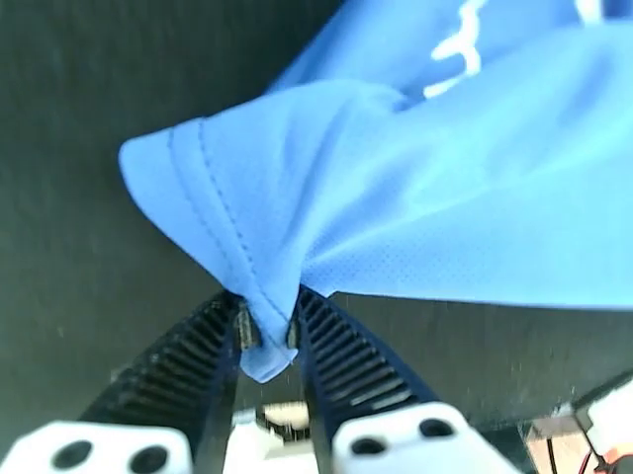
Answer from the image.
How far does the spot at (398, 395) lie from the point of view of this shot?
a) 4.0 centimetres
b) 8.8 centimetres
b) 8.8 centimetres
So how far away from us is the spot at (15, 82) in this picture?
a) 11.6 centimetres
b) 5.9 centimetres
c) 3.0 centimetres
a) 11.6 centimetres
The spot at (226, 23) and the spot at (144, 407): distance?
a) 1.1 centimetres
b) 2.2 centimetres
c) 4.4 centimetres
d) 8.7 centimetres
d) 8.7 centimetres
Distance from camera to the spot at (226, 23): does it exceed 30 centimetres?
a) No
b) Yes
a) No
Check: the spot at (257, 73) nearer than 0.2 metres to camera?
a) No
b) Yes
b) Yes
